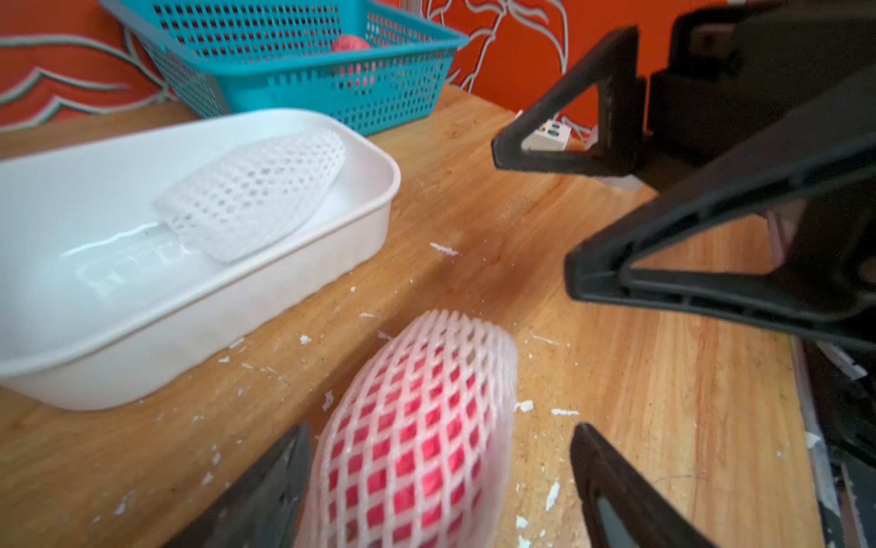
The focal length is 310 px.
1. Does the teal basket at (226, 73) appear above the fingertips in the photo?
Yes.
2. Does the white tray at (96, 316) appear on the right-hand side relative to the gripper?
No
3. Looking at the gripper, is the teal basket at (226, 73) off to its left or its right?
For the teal basket at (226, 73), it's left.
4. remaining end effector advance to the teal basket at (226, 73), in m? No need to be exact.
About 0.21 metres along the axis.
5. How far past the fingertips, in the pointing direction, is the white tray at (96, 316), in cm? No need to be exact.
9 centimetres.
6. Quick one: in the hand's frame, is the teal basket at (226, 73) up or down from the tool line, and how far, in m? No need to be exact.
It's 0.10 metres up in the gripper's frame.
